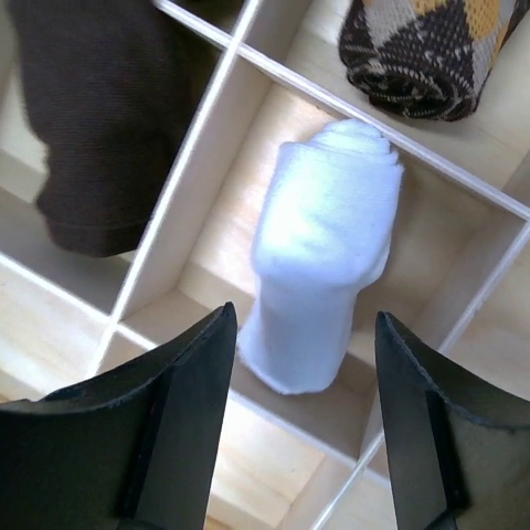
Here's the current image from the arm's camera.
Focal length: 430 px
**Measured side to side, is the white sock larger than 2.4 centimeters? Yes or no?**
yes

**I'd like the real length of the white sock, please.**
~10.1 centimeters

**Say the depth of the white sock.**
~14.1 centimeters

